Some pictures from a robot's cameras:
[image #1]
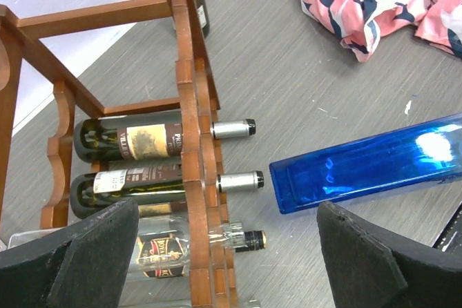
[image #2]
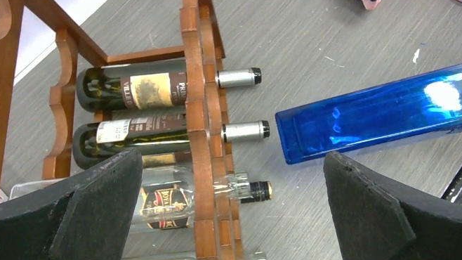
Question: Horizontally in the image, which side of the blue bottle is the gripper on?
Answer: left

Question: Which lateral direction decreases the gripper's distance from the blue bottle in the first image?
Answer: right

